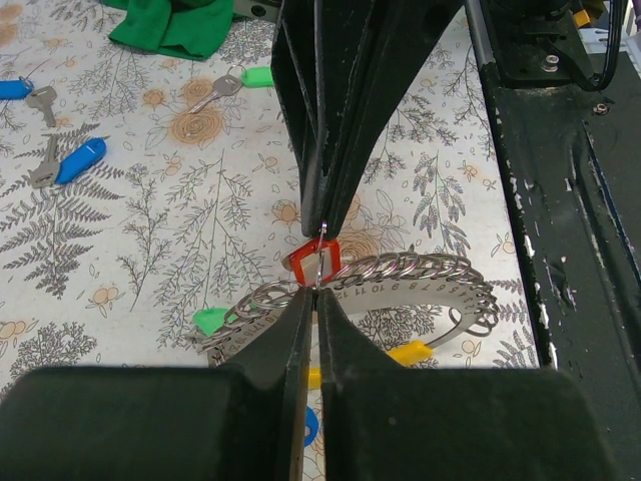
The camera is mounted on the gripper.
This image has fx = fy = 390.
Query: Depth of the point at (496, 35) from the viewer?
Options: 13.0 in | 9.1 in
Result: 13.0 in
Query: Which of the two, the point at (317, 178) or the point at (119, 74), is further from the camera?
Options: the point at (119, 74) | the point at (317, 178)
Result: the point at (119, 74)
Query: Depth estimate for the point at (184, 145), please.
Options: 12.1 in | 7.2 in | 4.3 in
Result: 12.1 in
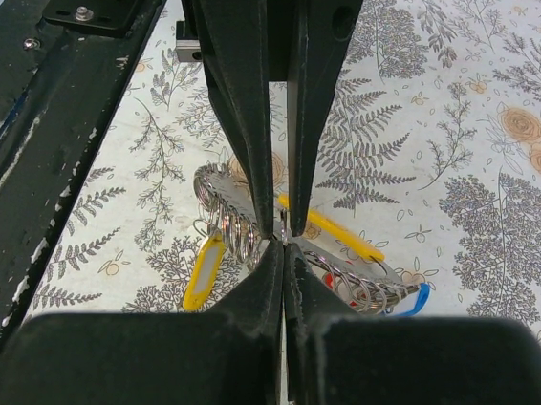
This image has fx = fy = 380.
Query: Depth of the point at (192, 35) from the viewer?
Options: 6.6 in | 51.5 in | 13.0 in | 25.9 in
Result: 6.6 in
Query: Which of the two, the point at (229, 35) or the point at (167, 161), is further from the camera?
Options: the point at (167, 161) | the point at (229, 35)
Result: the point at (167, 161)
Query: Depth estimate for the point at (381, 19), please.
Options: 6.6 in | 31.9 in | 14.6 in
Result: 14.6 in
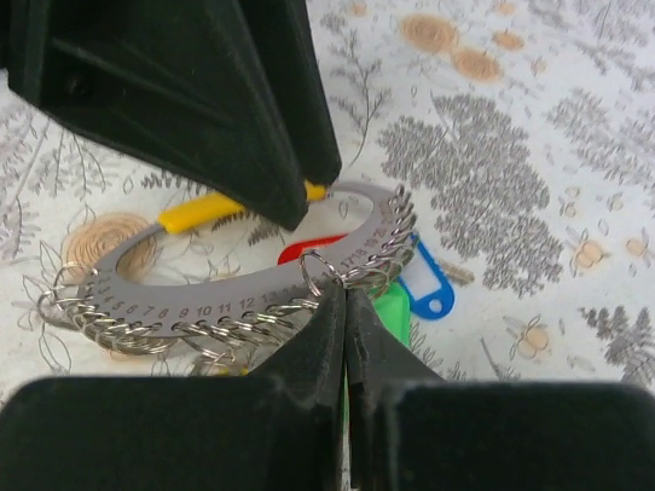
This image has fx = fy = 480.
Query: Depth of the point at (145, 91) from the viewer?
Options: 2.7 in | 1.9 in | 5.3 in | 3.8 in
Result: 5.3 in
Query: Which of the two, the point at (359, 269) or the point at (242, 55), is further from the camera?
Options: the point at (242, 55) | the point at (359, 269)
Result: the point at (359, 269)
Query: Depth estimate for the point at (86, 165), please.
Options: 6.3 in | 13.9 in | 9.3 in
Result: 9.3 in
